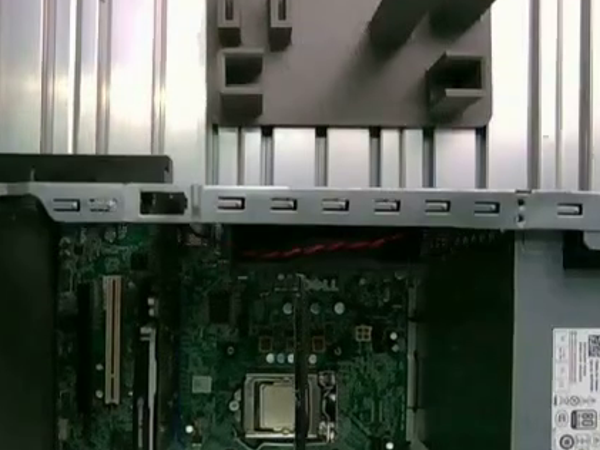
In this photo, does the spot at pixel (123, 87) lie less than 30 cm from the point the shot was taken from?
nope
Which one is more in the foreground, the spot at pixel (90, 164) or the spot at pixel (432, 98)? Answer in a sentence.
Measured from the camera, the closer of the spot at pixel (90, 164) and the spot at pixel (432, 98) is the spot at pixel (90, 164).
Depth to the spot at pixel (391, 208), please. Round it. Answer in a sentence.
Along the camera's viewing axis, the spot at pixel (391, 208) is 24 cm out.
